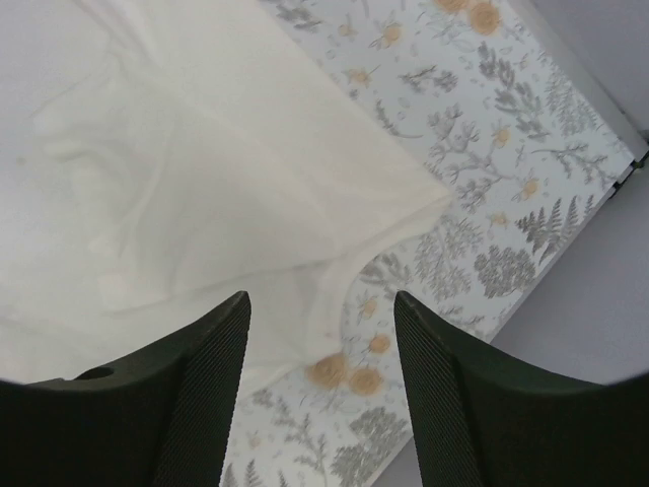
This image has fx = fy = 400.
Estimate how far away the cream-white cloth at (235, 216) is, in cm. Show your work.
Physical size ~ 28.0 cm
Endpoints: (91, 75), (339, 318)
Apparent size = sqrt((339 - 91)**2 + (318 - 75)**2) = 347 px
Depth = focal length * physical size / apparent size = 400 * 28.0 / 347 = 32.3 cm
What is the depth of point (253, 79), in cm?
32.2
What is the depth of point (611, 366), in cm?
31.3
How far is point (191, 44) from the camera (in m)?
0.309
